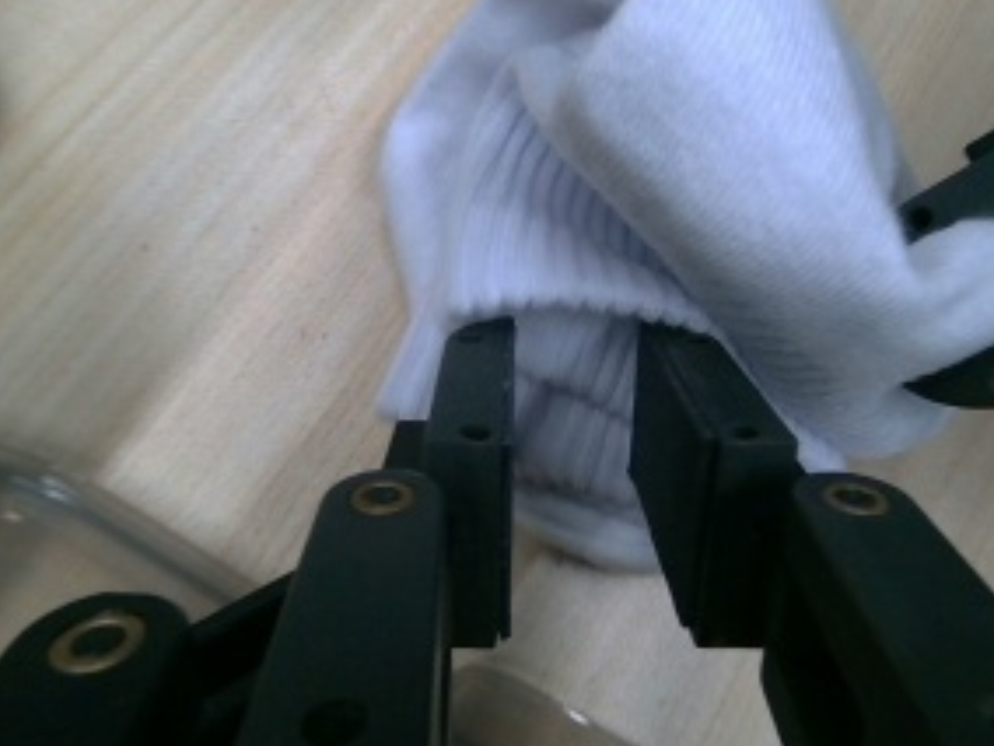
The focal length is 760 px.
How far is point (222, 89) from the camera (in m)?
0.13
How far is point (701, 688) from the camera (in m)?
0.12
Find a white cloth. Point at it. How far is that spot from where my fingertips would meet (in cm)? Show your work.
Where the fingertips would meet: pixel (589, 435), depth ≈ 11.4 cm
White cloth: pixel (645, 169), depth ≈ 8.7 cm
Forward = object depth - fingertip depth = 8.7 - 11.4 = -2.7 cm
Right of the fingertips ≈ 0.4 cm
Down from the fingertips ≈ -3.2 cm
Total distance = √(forward² + right² + down²) = √((-2.7)² + 0.4² + (-3.2)²) = 4.2 cm
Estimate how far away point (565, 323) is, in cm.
10.5
